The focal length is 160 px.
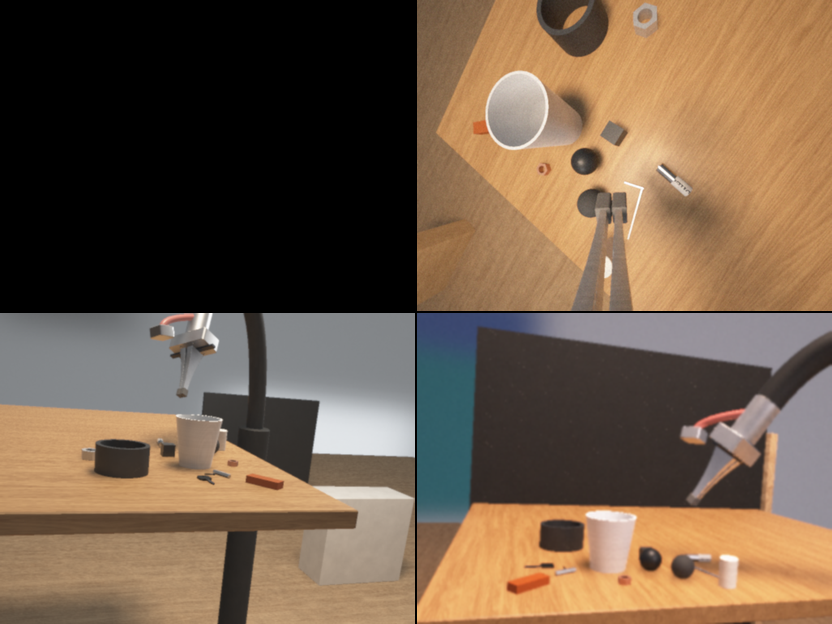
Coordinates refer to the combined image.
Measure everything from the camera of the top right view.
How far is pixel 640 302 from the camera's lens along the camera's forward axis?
0.23 metres

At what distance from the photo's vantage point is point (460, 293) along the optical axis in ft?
4.76

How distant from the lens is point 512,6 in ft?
0.99

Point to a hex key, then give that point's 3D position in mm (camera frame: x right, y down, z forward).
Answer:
[636, 207], at (17, 74, 228)

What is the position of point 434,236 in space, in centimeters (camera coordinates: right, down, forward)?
(-143.8, 61.2, 121.4)

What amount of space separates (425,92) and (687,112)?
2.65 meters

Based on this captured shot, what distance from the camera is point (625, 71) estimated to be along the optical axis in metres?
0.24

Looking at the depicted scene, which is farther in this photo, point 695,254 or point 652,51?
point 652,51

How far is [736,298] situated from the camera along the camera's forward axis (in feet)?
0.65

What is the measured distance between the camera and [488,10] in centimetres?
144.7

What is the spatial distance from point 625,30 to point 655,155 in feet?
0.63

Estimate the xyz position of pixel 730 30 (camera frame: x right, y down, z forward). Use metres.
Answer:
(0.136, -0.160, 0.206)

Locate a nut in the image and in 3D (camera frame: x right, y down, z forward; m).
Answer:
(541, 169), at (-0.141, 0.024, 0.271)

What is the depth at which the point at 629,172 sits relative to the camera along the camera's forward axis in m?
0.23

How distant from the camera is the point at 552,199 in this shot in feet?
0.88

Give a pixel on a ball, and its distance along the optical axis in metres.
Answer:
(588, 202), 0.209 metres

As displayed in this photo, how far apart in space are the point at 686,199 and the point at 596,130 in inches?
6.47

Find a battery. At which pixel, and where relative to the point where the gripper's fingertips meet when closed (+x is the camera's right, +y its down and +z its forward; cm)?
(673,179), offset (7.2, -0.1, 8.8)

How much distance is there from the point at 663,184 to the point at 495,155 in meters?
0.31

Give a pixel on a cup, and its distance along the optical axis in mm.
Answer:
[527, 113], 229 mm

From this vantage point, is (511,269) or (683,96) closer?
(683,96)

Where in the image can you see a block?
(614,134)
